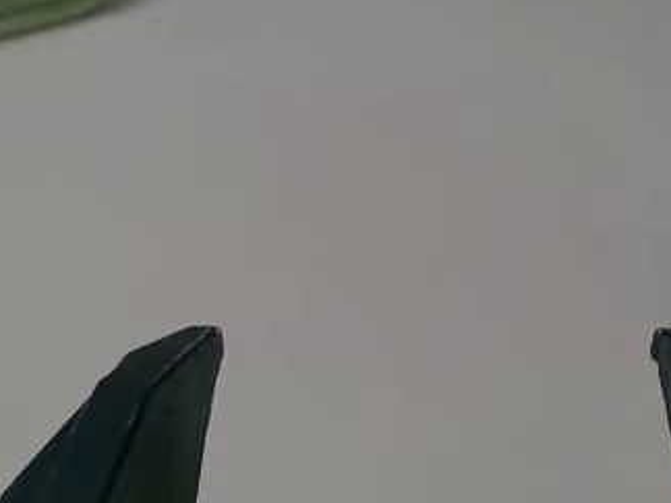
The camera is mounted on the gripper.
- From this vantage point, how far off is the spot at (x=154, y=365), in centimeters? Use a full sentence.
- The distance between the lens and the spot at (x=154, y=365) is 10.3 cm.
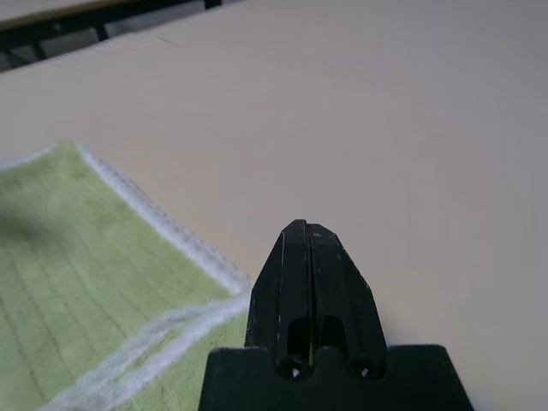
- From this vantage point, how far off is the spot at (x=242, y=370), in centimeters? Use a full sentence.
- The distance between the lens and the spot at (x=242, y=370) is 6.2 cm.
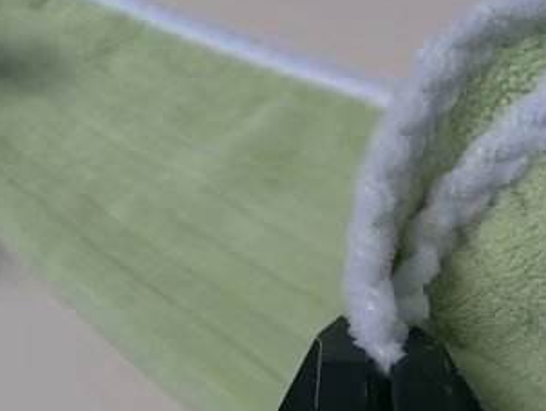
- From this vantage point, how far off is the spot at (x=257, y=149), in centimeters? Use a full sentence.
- The distance between the lens and the spot at (x=257, y=149) is 26.5 cm.
